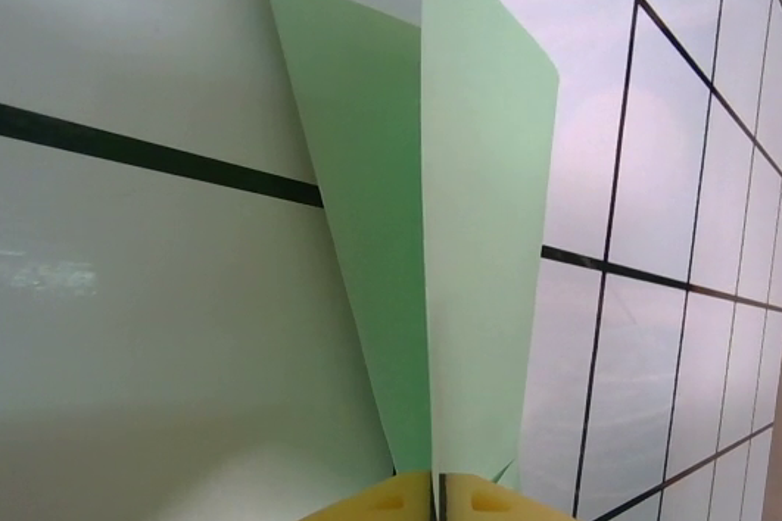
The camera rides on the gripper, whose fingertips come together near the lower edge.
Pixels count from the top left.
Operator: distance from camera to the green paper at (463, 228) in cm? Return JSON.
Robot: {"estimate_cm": 14.6}
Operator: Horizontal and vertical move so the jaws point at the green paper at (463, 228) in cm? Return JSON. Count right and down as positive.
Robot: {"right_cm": 0.6, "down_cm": -2.1}
